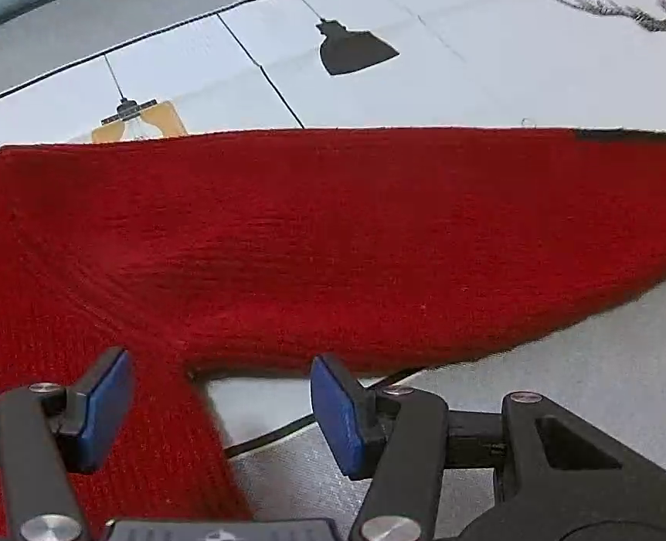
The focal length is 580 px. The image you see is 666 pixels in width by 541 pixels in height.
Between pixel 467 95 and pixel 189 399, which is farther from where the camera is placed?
pixel 467 95

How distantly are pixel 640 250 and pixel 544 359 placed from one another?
0.302 ft

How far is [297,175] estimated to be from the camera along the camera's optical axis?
0.333m

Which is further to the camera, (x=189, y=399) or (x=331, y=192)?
(x=331, y=192)

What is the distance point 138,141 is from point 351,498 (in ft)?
0.820

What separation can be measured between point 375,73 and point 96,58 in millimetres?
223

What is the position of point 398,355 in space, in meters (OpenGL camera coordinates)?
(0.032, -0.040, -0.275)

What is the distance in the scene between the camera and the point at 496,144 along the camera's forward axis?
1.150ft

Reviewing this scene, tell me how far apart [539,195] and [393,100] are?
12.2cm

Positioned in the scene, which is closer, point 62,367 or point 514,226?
point 62,367

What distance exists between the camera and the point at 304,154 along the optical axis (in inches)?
13.48

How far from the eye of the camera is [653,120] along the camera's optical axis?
37.9 centimetres

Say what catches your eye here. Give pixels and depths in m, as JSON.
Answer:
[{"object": "printed sheet", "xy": [422, 49], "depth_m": 0.414}]

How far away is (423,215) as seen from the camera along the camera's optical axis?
12.62 inches

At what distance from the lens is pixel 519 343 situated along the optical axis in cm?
29.0

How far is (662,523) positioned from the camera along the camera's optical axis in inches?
2.35

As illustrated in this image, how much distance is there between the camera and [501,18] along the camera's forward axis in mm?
438

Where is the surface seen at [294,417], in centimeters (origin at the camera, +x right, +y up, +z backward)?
(-1.7, -7.0, -27.1)
